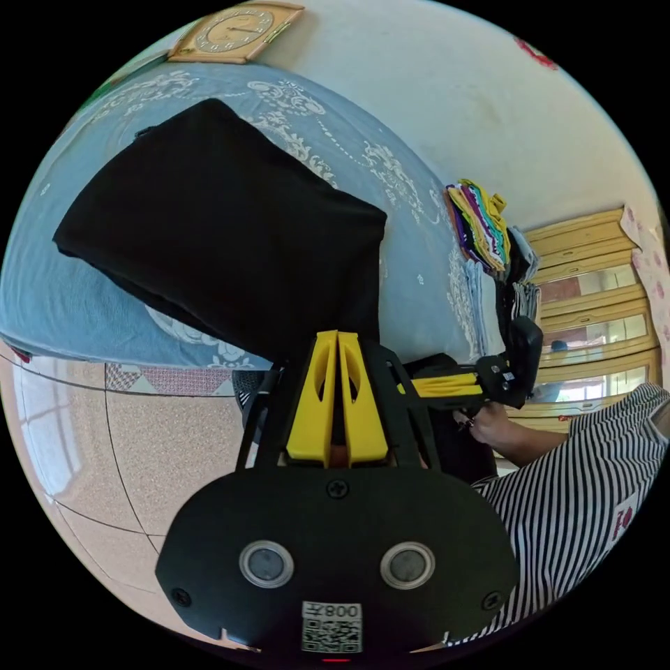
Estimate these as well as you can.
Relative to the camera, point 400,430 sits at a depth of 0.07 meters.
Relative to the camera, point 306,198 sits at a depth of 0.20 meters.
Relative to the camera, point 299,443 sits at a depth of 0.06 meters.
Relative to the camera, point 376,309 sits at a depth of 0.26 meters.
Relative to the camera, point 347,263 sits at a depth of 0.25 meters.
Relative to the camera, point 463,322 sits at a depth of 0.54 meters.
